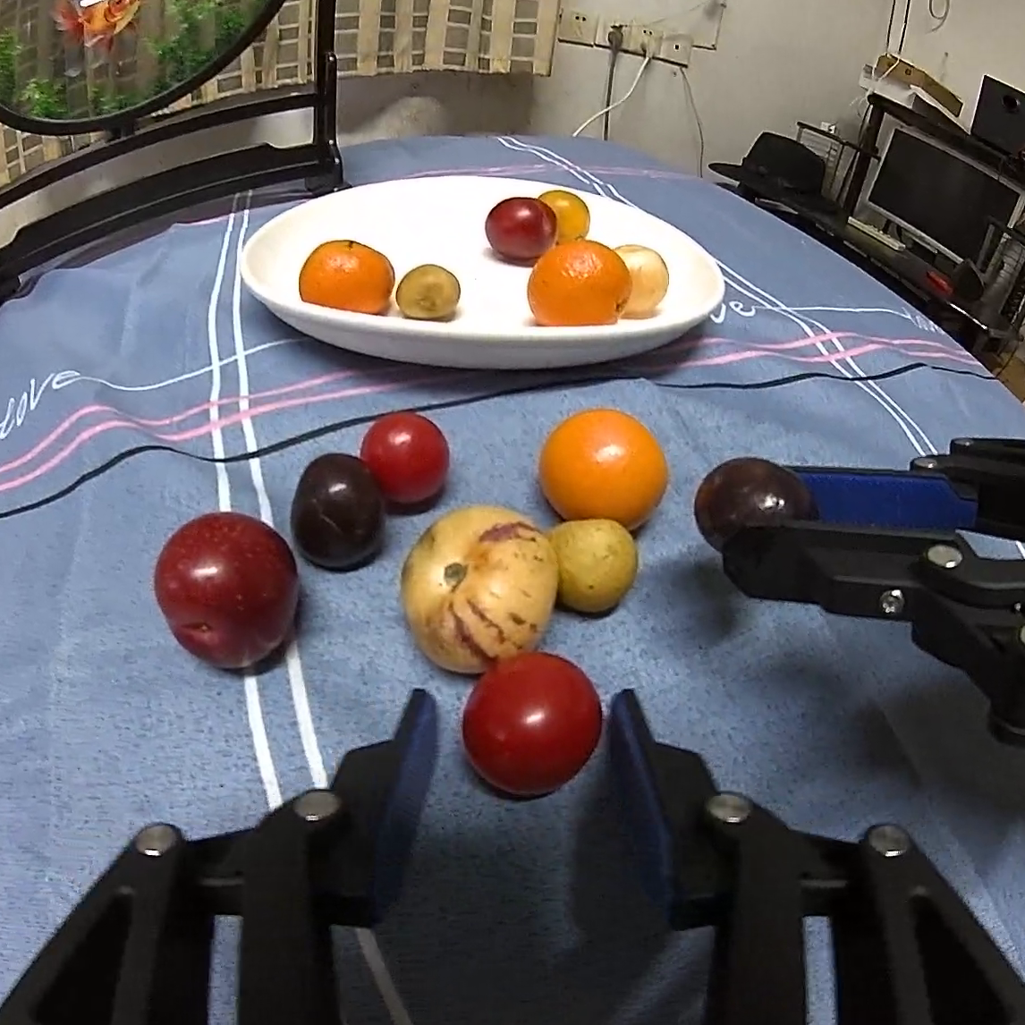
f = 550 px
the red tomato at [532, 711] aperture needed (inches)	1.2
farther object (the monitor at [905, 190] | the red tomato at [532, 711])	monitor
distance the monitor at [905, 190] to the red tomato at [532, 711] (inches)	65.3
